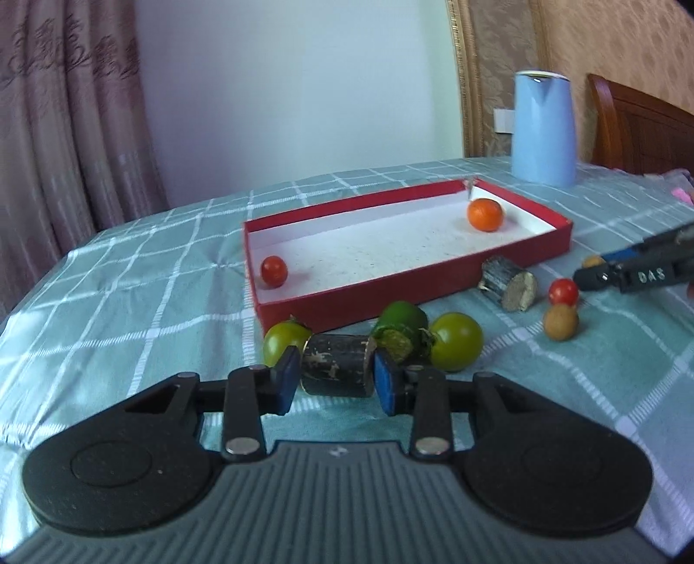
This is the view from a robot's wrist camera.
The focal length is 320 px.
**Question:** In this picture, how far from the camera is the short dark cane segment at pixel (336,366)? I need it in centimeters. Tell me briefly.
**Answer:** Depth: 13.8 centimetres.

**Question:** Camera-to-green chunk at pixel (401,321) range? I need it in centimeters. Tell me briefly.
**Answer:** Roughly 17.8 centimetres from the viewpoint.

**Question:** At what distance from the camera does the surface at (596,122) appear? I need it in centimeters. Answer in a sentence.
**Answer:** It's 92.4 centimetres away.

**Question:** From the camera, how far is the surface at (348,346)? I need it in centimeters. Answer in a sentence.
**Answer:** It's roughly 14.4 centimetres from the lens.

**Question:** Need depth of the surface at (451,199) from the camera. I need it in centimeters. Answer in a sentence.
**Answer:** I'd estimate 41.9 centimetres.

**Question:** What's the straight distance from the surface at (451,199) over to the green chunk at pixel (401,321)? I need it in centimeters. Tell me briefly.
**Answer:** Best guess: 30.0 centimetres.

